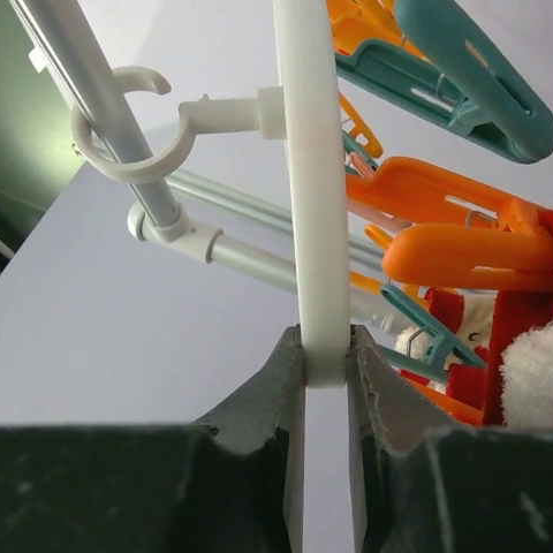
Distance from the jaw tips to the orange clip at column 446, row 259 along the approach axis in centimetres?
1.5 cm.
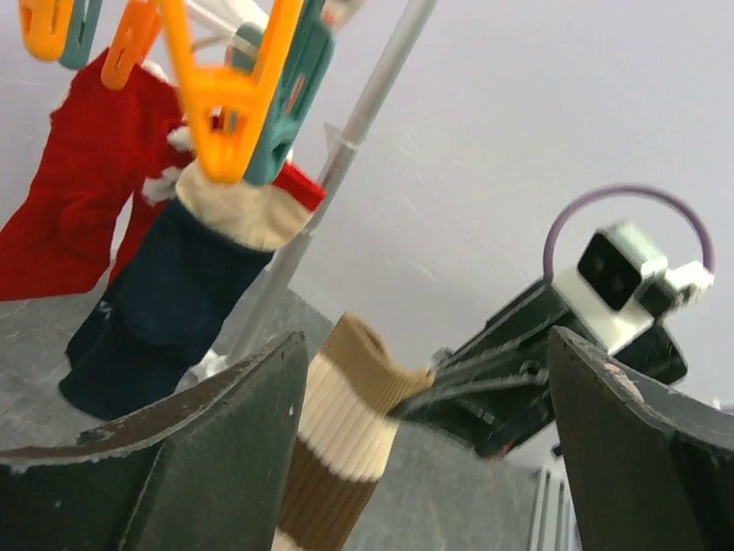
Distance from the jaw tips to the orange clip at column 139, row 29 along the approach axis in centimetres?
23.4 cm.
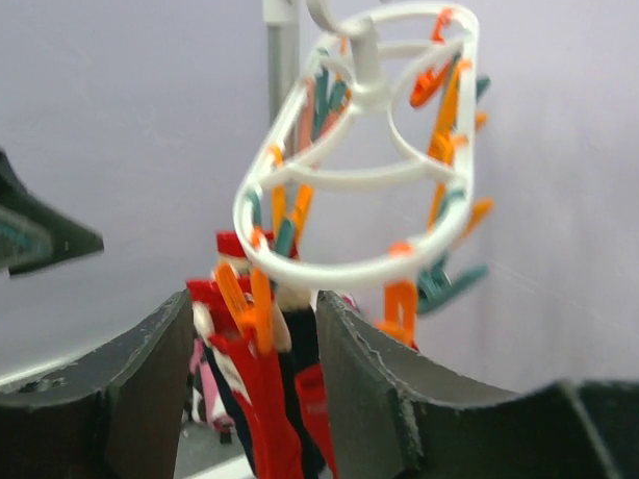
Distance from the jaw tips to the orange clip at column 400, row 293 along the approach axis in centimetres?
4.2 cm.
